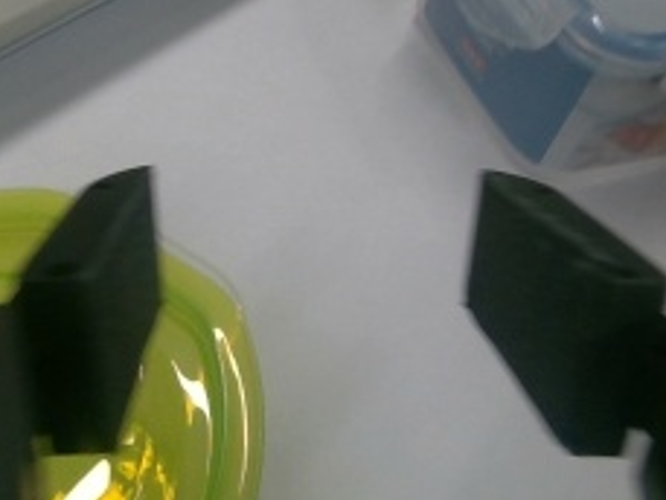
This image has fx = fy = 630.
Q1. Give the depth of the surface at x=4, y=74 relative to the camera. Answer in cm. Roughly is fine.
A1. 24 centimetres.

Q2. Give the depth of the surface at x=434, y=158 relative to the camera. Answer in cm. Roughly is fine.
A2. 24 centimetres.

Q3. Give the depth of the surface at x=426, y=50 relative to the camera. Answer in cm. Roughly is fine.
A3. 28 centimetres.

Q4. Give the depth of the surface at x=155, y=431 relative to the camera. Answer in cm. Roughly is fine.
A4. 16 centimetres.

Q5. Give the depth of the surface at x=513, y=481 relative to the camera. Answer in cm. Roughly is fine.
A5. 18 centimetres.

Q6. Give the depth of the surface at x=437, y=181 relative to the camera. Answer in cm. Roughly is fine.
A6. 23 centimetres.

